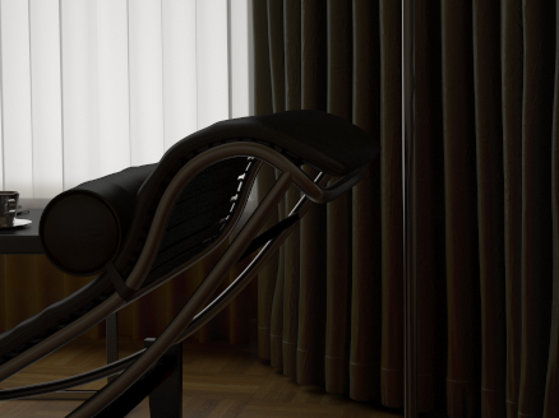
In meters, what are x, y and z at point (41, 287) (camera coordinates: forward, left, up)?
(3.60, 0.76, -0.25)

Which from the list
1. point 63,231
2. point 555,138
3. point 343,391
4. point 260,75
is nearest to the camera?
point 63,231

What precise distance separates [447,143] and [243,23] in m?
0.94

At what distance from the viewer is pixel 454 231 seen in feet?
8.97

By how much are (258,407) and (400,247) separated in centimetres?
56

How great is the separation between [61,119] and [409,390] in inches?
70.9

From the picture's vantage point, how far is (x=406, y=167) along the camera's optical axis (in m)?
2.05

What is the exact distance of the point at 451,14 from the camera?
2.66 meters

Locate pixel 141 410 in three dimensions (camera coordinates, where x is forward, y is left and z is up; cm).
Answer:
(294, 36, -52)

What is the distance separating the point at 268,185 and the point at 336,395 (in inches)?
25.7

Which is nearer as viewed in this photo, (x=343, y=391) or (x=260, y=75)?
(x=343, y=391)

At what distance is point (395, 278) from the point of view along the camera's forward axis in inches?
113

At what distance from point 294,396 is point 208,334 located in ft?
1.72

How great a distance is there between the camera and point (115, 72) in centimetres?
351

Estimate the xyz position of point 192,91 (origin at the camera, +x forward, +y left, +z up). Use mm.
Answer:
(3468, 271, 366)

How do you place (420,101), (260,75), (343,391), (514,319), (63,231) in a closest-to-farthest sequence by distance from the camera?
(63,231)
(514,319)
(420,101)
(343,391)
(260,75)

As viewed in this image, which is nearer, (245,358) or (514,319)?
(514,319)

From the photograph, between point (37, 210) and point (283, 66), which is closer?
point (37, 210)

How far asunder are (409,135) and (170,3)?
157 centimetres

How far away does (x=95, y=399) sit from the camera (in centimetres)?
165

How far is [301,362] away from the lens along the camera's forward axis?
310cm

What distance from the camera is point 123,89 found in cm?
351

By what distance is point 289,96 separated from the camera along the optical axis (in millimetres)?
3117
